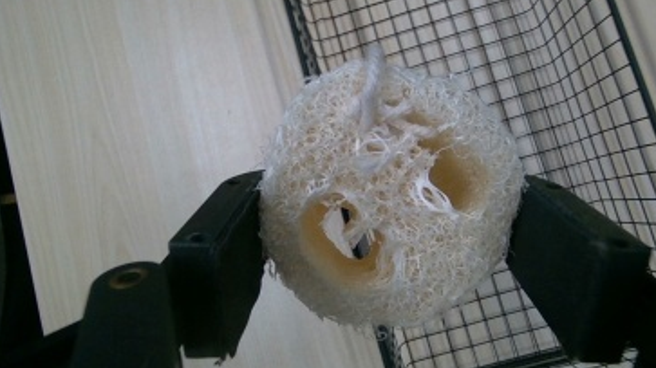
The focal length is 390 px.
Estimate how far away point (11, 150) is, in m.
0.289
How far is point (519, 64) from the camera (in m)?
0.256
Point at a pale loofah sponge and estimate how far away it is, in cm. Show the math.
Location: (393, 177)
Endpoints: (337, 320), (436, 80)
Size in pixels = sqrt((436 - 337)^2 + (320 - 80)^2) = 260 px
Physical size: about 5.1 cm
Distance = focal length * physical size / size in pixels = 390 * 5.1 / 260 = 7.6 cm
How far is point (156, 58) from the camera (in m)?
0.284
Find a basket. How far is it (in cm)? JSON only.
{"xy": [499, 18], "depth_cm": 26.0}
